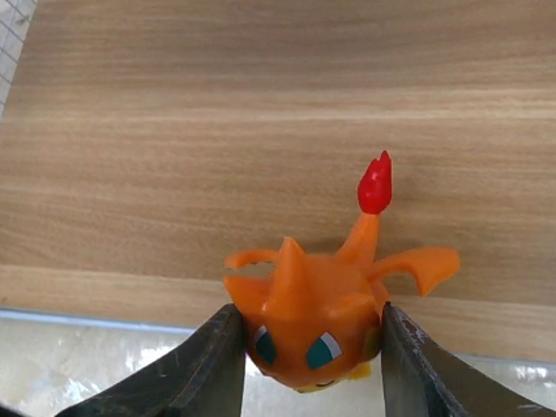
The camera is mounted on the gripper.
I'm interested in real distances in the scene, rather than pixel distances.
<question>Based on this photo, what's the distance between the spot at pixel column 293, row 182 and the spot at pixel column 393, row 56?</question>
<answer>7.2 cm</answer>
<question>Depth estimate for the spot at pixel column 251, row 37, please.</question>
<answer>25.6 cm</answer>
<question>quick q: the spot at pixel column 397, row 183 under 12 cm from the cam?</question>
<answer>No</answer>
